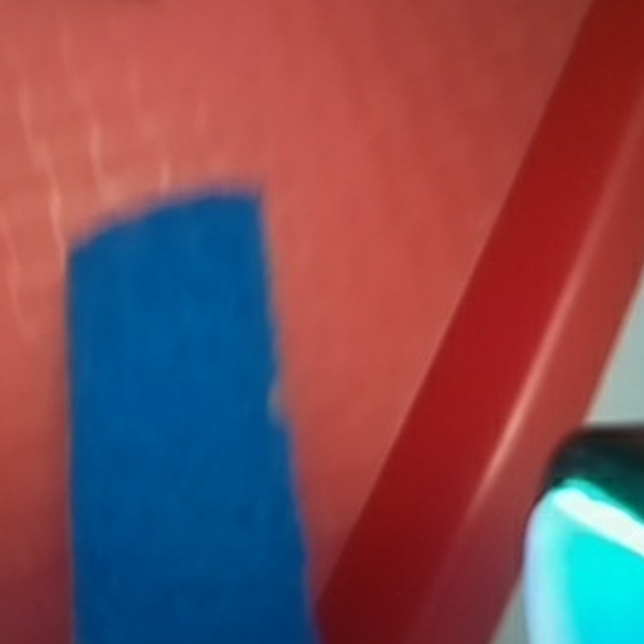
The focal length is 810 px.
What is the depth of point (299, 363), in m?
0.125
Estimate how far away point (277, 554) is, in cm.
10.4
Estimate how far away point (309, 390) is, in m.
0.125
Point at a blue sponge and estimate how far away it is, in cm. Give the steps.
Position in the image: (197, 642)
Opposite edges: (73, 513), (295, 495)
Size in the image = sqrt((295 - 73)^2 + (513 - 495)^2) = 223 px
True size: about 2.8 cm
Depth = focal length * true size / size in the image = 810 * 2.8 / 223 = 10.2 cm
